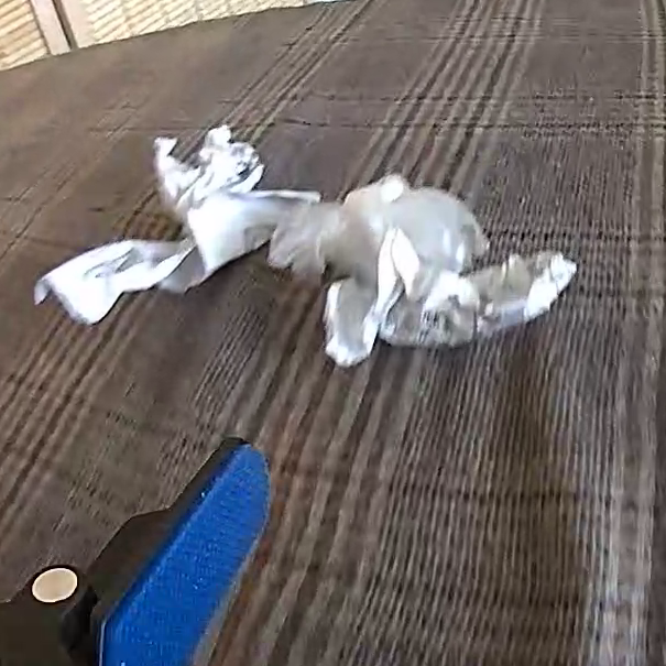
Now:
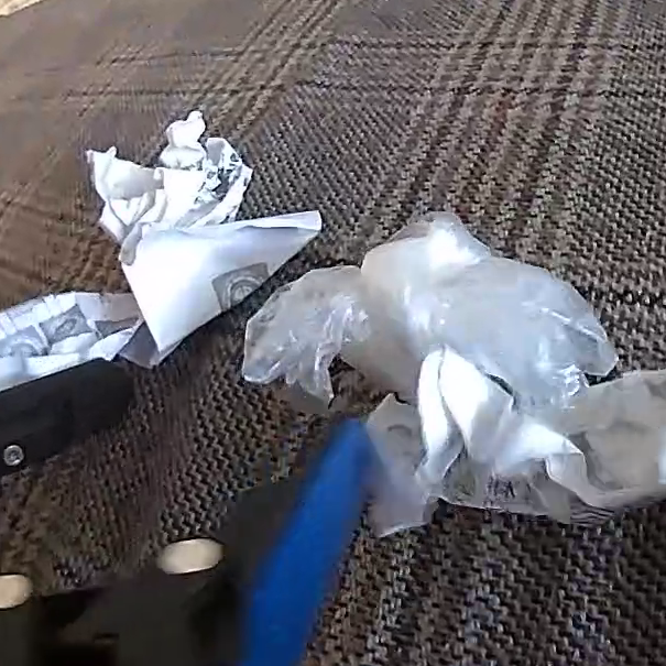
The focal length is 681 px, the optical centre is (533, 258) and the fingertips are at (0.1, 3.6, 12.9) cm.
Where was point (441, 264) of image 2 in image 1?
[393, 197]
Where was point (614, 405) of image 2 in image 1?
[502, 274]
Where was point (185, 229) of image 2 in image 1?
[229, 190]
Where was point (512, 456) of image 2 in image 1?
[436, 295]
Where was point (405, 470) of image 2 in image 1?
[361, 318]
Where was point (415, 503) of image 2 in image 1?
[367, 341]
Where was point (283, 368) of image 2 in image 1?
[297, 255]
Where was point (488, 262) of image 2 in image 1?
[422, 194]
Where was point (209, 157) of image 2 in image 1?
[236, 153]
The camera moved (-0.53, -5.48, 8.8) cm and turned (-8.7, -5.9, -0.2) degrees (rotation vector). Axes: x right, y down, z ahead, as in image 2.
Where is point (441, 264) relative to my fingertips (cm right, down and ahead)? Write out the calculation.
In image 1: (393, 197)
Lens distortion: small
Corrected for the turn = (393, 197) rotated by (8.7, 5.9, 0.2) degrees = (463, 92)
Disparity in y = 92 - 264 = -172 px
Pixels from centre = 92 - 258 = -166 px
Depth = (focal length * move down - pixels from centre * move ahead) / disparity = (681 * (-5.48) - (-166) * 8.8) / (-172) = (-3731.88 - (-1460.8)) / (-172) = -2271.08 / (-172) = 13.2 cm
Right of the camera = (x - centre x) * depth / focal length = (441 - 533) * 13.2 / 681 = -1.8 cm
Down from the camera = (y - centre y) * depth / focal length = (264 - 258) * 13.2 / 681 = 0.1 cm
From the fingertips = (right, down, depth) - fingertips = (-1.8, 0.1, 13.2) - (0.1, 3.6, 12.9) = (-1.9, -3.5, 0.3) cm
Would the fingertips close on that exact spot? no
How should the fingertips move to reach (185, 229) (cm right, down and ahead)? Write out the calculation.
In image 1: (229, 190)
Lens distortion: significant, but it mostly cancels in the depth
Corrected for the turn = (229, 190) rotated by (8.7, 5.9, 0.2) degrees = (303, 87)
Disparity in y = 87 - 229 = -142 px
Pixels from centre = 87 - 258 = -171 px
Depth = (focal length * move down - pixels from centre * move ahead) / disparity = (681 * (-5.48) - (-171) * 8.8) / (-142) = (-3731.88 - (-1504.8)) / (-142) = -2227.08 / (-142) = 15.7 cm
Right of the camera: about -8.9 cm
Down from the camera: about -0.7 cm
From the fingertips = (right, down, depth) - fingertips = (-8.9, -0.7, 15.7) - (0.1, 3.6, 12.9) = (-9.0, -4.3, 2.8) cm
Would the fingertips close on that exact spot? no
